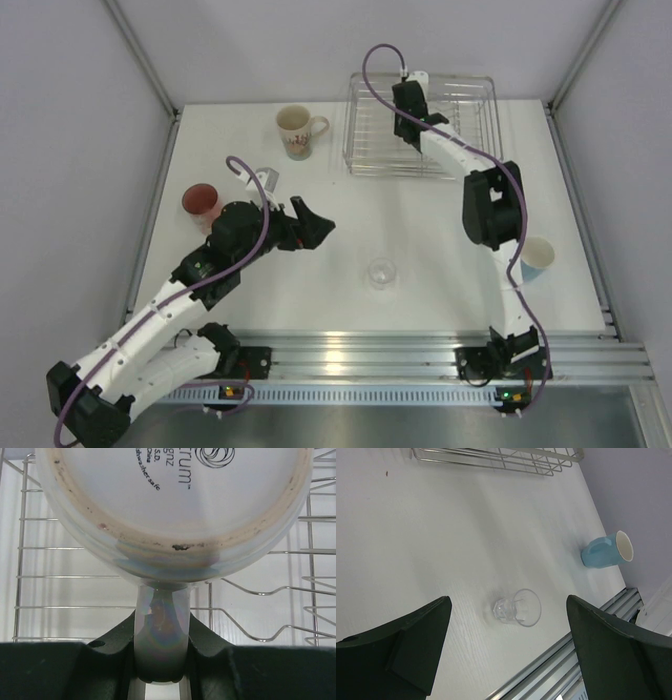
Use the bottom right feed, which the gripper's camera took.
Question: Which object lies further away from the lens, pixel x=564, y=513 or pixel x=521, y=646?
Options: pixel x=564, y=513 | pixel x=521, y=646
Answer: pixel x=564, y=513

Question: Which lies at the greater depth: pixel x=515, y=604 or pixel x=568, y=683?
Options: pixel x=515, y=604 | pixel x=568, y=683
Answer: pixel x=568, y=683

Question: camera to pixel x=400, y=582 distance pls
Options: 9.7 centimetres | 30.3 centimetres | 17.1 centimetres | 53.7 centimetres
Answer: 30.3 centimetres

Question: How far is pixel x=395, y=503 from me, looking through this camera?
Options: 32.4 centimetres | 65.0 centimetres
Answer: 32.4 centimetres

